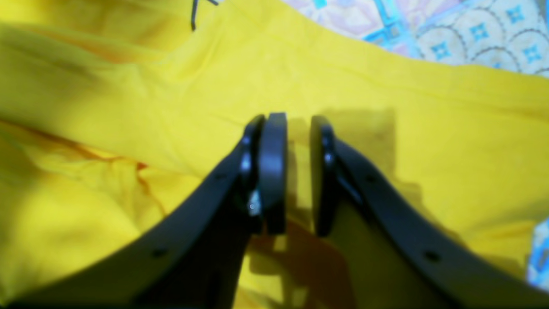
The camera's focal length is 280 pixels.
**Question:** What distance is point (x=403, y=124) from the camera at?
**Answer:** About 14.9 cm.

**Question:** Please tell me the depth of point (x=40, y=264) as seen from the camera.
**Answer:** About 14.2 cm.

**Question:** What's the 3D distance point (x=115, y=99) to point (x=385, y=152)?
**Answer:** About 14.5 cm.

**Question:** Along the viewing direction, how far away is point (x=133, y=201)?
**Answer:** About 14.4 cm.

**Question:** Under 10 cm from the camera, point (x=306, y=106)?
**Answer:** No.

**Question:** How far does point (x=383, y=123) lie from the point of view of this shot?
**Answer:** About 15.0 cm.

